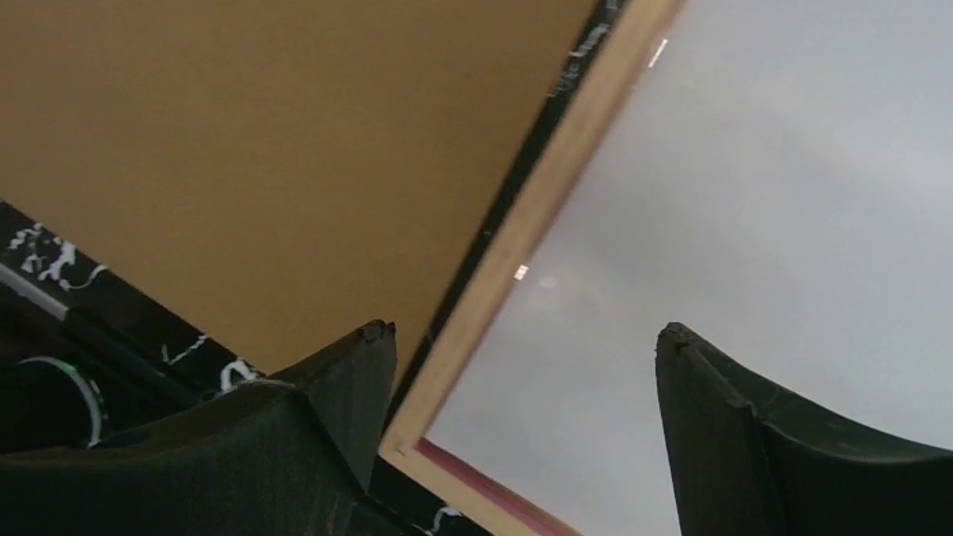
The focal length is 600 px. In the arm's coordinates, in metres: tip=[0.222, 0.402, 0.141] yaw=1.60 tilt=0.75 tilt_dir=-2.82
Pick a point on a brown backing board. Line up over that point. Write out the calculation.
Brown backing board: at (582, 141)
Spot straight below the gripper: (602, 262)
Gap right in the picture ≈ -0.006 m
Gap up in the picture ≈ 0.052 m
Picture right, in the arm's axes = (cos(yaw), sin(yaw)) = (cos(1.60), sin(1.60)) = (-0.029, 1.000)
Picture up, in the arm's axes = (-sin(yaw), cos(yaw)) = (-1.000, -0.029)
Move = gap right × picture right + gap up × picture up = -0.006 × (-0.029, 1.000) + 0.052 × (-1.000, -0.029) = (-0.052, -0.008) m
Goal = tip + move = (0.222, 0.402) + (-0.052, -0.008) = (0.170, 0.394) m
Length of the move = √((-0.052)² + (-0.008)²) = 0.053 m
Lined up before moving (within 0.02 m)? 0.053 ≥ 0.02, so no
